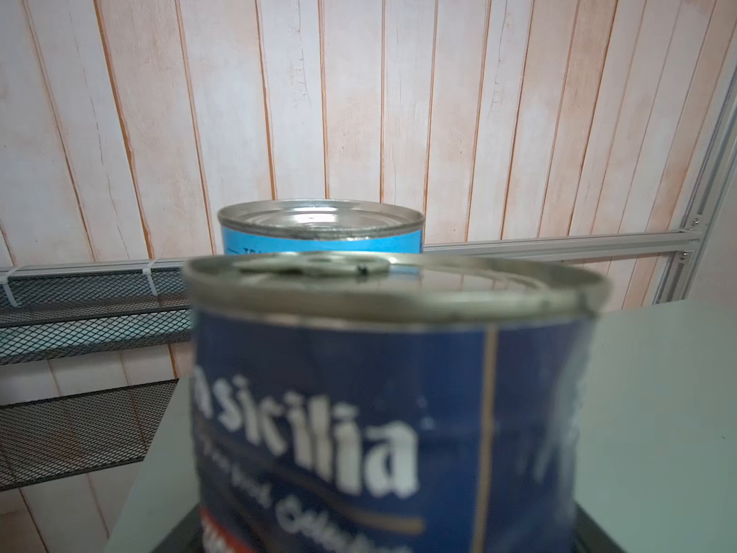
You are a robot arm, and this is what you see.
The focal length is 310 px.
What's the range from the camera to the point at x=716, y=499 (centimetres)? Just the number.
13.4
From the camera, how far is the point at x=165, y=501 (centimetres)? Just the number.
13.6
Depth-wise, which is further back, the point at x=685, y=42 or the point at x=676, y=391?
point at x=685, y=42
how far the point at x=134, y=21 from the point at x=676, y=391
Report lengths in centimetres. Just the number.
52.9
